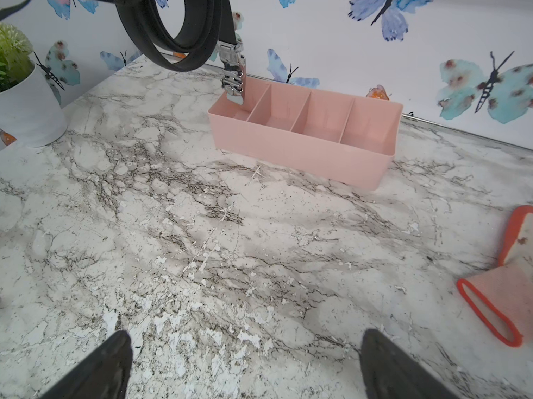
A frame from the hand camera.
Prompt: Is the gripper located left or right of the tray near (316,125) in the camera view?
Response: left

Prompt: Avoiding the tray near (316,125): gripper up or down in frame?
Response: down

